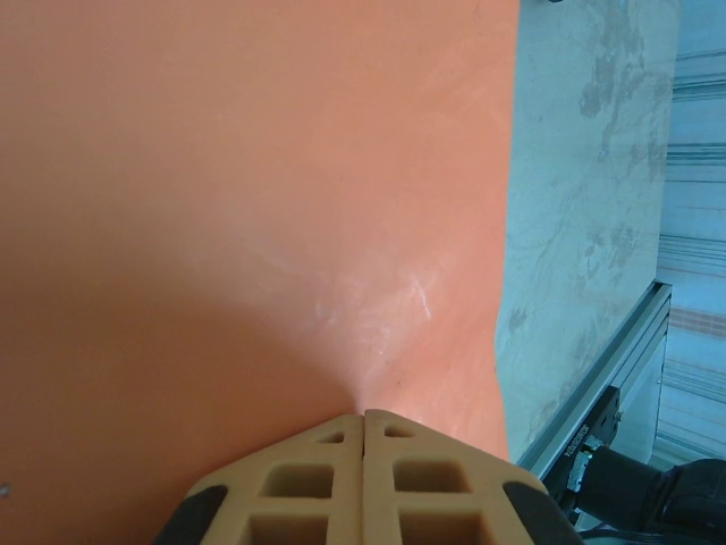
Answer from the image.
nearer of the surface at (x=222, y=358) and the surface at (x=529, y=251) = surface at (x=222, y=358)
the surface at (x=165, y=367) depth (inches) = 2.5
the surface at (x=218, y=263) vs the surface at (x=566, y=491) closest = surface at (x=218, y=263)
camera range to the surface at (x=685, y=74) (inches) = 18.6
the surface at (x=665, y=282) depth (inches) = 23.1
